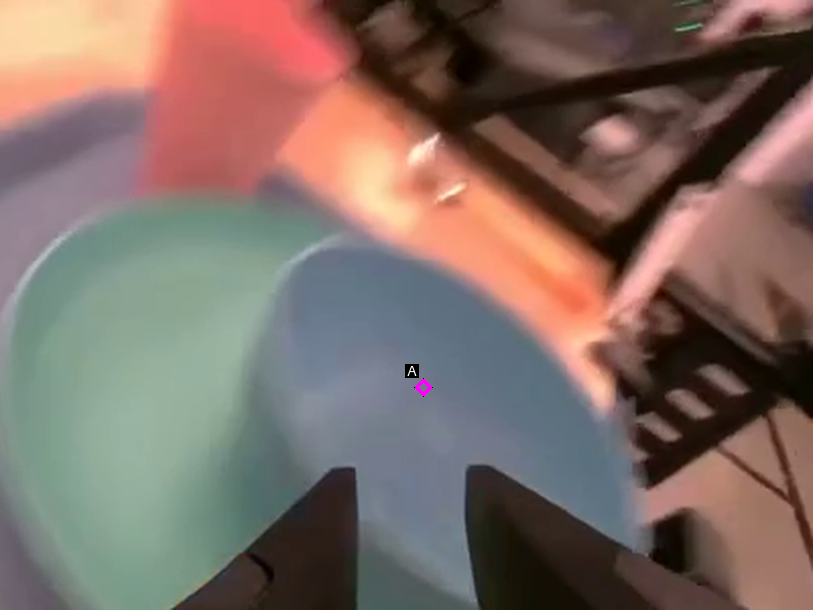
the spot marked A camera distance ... 287 mm
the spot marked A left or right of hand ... Right
